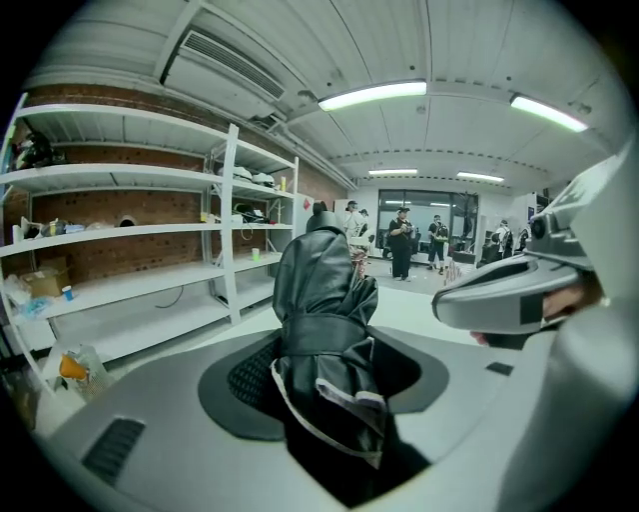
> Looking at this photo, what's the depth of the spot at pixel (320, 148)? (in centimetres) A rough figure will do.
309 cm
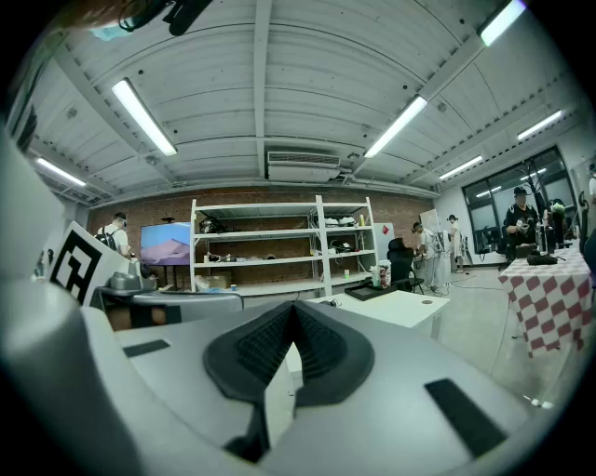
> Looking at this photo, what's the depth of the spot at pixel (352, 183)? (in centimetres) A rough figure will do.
286 cm
